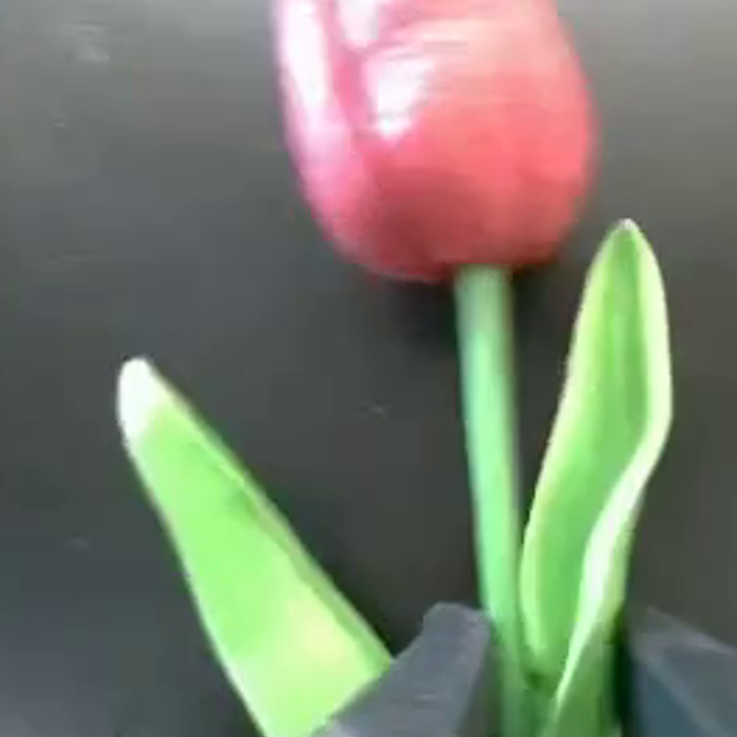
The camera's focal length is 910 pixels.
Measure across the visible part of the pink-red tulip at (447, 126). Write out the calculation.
Physical size ≈ 3.5 cm
Opposite edges: (287, 126), (595, 126)
Apparent size = 595 − 287 = 308 px
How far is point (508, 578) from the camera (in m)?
0.10
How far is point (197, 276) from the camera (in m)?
0.12
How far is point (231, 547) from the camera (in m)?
0.10
